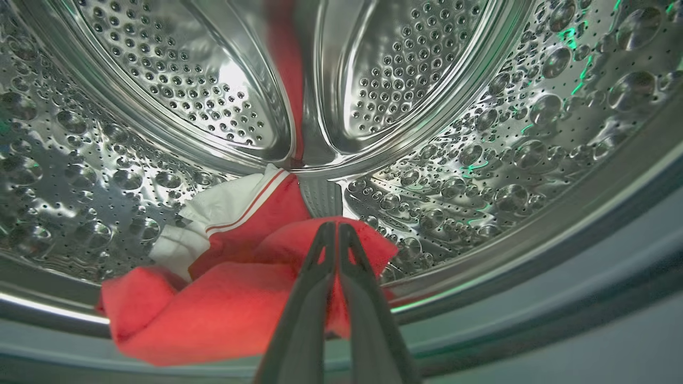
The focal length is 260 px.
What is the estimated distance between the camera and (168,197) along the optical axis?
0.274 meters

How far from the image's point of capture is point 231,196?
28.7 cm

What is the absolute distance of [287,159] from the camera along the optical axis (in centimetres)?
35.3

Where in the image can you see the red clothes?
(229, 309)
